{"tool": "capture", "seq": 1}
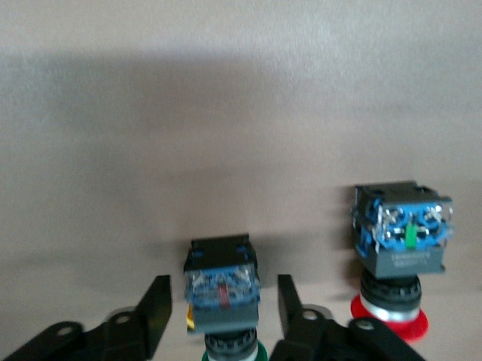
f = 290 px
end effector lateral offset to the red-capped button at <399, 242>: right: 8.1 centimeters
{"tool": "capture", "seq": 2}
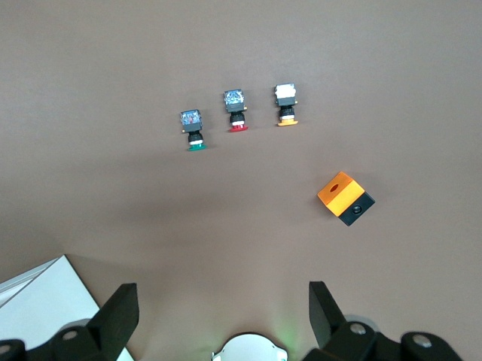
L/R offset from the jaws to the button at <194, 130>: left: 7.9 centimeters
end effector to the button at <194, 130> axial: 41.5 centimeters
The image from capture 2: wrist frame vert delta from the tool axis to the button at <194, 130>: up: 11.1 centimeters
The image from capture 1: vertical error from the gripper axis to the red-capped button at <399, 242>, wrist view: up: 3.6 centimeters
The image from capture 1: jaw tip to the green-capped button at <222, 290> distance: 3.5 centimeters
